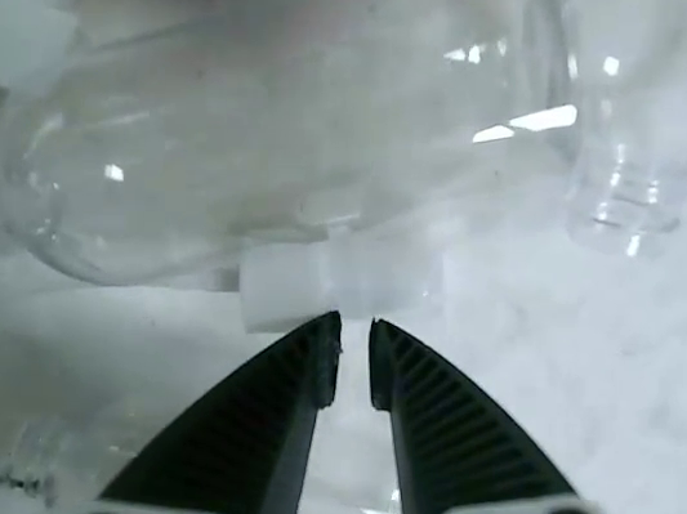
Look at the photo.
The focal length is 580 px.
- At what distance from the camera does the open-necked bottle at (661, 93) appear? Round it.
- roughly 12 centimetres
- I want to know how far point (150, 27) is from the camera. Round it.
- roughly 13 centimetres
- So how far away from us is point (569, 240) in this picture? Round it.
- roughly 13 centimetres
- What distance separates point (251, 428) from the open-necked bottle at (661, 93)? Round it.
- roughly 11 centimetres
- Check which of point (277, 191) and point (251, 428) is farther from the camera.
- point (277, 191)
